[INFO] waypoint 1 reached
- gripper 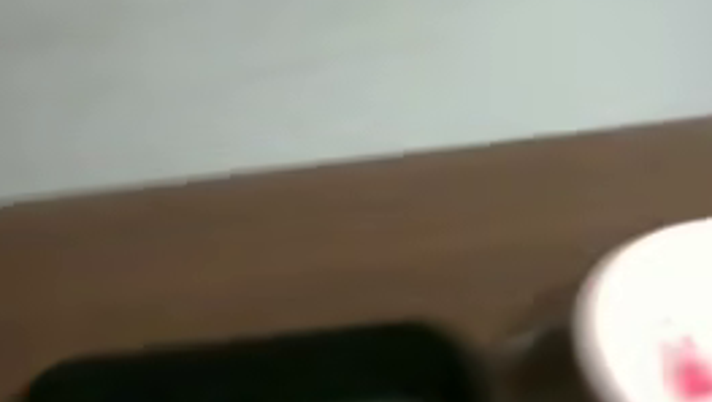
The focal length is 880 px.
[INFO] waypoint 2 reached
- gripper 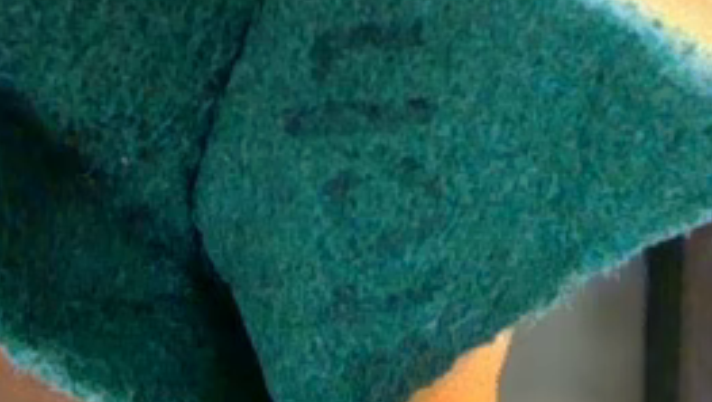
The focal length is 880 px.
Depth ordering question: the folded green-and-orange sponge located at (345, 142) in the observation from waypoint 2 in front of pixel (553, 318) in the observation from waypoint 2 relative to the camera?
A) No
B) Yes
B
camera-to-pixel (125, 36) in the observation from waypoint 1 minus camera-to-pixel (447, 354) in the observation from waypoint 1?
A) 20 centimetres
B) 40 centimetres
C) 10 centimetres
A
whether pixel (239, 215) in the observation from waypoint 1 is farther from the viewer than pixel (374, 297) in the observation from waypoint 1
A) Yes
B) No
A
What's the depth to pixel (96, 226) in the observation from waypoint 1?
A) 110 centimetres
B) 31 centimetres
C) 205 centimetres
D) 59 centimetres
D
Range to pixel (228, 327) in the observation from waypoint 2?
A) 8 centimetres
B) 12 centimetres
A
